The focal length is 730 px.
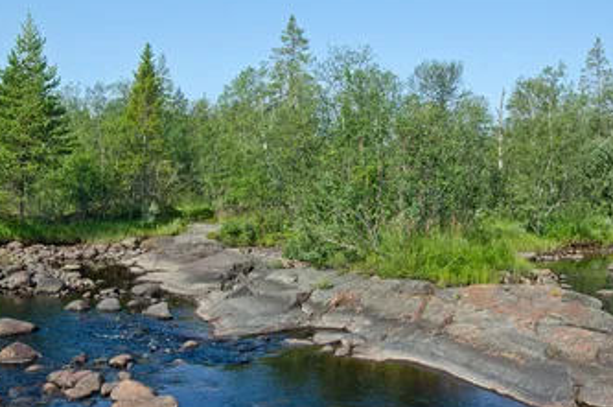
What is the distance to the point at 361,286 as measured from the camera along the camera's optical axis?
29.2 meters

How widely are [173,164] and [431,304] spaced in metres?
47.5

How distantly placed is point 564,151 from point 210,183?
29.9 meters

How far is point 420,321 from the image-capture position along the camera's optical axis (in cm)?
2533

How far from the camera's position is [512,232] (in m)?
51.8

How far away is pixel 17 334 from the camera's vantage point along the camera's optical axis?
27042mm

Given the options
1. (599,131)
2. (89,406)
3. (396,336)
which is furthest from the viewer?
(599,131)

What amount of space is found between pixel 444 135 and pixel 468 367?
14.9 m

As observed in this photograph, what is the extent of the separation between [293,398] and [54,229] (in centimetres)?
3733

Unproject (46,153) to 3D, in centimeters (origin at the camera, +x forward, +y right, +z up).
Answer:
(5225, -1824, 351)

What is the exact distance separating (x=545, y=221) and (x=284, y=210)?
20.3m

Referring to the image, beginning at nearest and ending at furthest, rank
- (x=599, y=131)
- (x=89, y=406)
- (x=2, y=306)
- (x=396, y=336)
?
(x=89, y=406) → (x=396, y=336) → (x=2, y=306) → (x=599, y=131)

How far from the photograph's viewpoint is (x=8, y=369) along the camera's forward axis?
23.0 metres

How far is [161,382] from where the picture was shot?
71.9 ft

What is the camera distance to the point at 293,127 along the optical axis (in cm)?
4827

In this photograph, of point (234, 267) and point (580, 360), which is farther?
point (234, 267)

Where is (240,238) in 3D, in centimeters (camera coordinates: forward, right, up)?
(4883, -437, -231)

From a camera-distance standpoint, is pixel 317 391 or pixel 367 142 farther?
pixel 367 142

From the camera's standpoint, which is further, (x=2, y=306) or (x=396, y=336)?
(x=2, y=306)

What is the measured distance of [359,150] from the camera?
35206 millimetres

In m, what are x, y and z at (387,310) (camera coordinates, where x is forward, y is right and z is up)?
(26.81, 2.98, -3.91)

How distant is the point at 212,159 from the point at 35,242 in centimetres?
2101

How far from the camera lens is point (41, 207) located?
5521 centimetres
